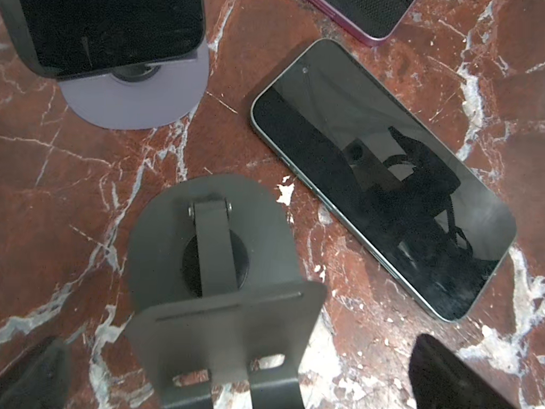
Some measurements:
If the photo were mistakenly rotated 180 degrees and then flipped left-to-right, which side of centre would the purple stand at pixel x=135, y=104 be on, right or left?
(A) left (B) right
A
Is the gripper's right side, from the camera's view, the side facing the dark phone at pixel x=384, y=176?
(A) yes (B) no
A
